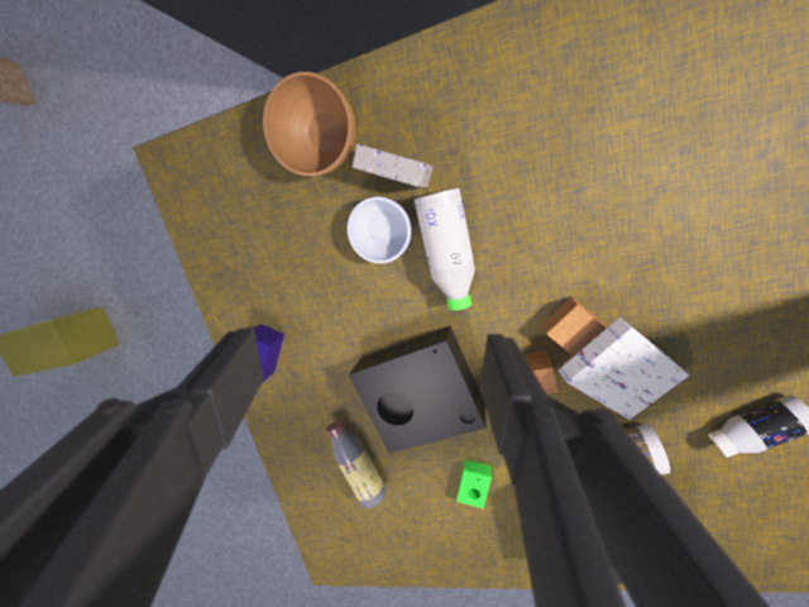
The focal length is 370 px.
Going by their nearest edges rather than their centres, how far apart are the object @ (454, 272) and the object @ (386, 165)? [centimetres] 1 cm.
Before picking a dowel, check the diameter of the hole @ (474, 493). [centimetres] 2 cm.
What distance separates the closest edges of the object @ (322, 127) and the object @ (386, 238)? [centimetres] 5 cm.
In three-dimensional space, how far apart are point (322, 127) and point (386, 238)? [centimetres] 16 cm.
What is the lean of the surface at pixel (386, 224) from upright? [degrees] 90 degrees.
